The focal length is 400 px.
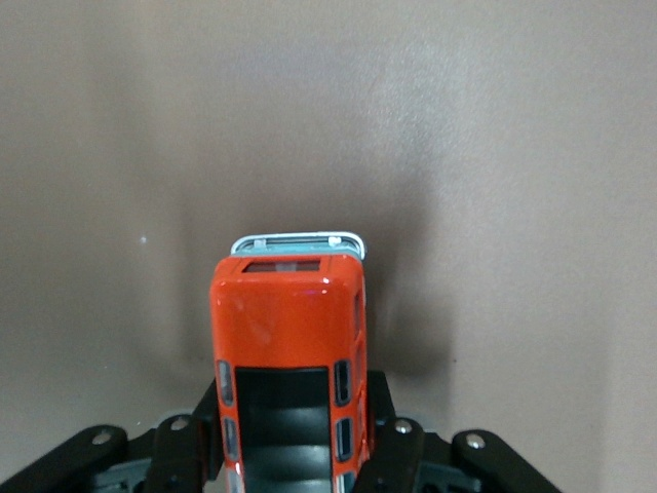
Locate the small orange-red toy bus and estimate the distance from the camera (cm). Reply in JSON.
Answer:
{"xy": [290, 350], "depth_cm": 10.9}

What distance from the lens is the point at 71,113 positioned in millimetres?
154

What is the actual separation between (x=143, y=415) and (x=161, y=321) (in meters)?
0.046

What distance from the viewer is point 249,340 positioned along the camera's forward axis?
0.110m

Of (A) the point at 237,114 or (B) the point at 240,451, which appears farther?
(A) the point at 237,114

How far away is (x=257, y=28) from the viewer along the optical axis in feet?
0.472

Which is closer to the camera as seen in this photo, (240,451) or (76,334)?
(240,451)

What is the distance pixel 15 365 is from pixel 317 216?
15.1 cm

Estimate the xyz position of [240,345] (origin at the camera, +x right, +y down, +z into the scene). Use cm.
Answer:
(-2.5, 2.7, 11.1)

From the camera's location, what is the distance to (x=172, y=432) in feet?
0.368

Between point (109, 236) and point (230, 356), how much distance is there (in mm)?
87

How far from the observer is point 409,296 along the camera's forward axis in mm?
158

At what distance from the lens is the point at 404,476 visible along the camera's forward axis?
89 millimetres

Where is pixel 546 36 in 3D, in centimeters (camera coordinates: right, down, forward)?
(7.6, -7.4, 13.8)

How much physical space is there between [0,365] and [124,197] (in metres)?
0.098

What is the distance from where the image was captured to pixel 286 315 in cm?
10.8

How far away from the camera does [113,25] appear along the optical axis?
147 millimetres
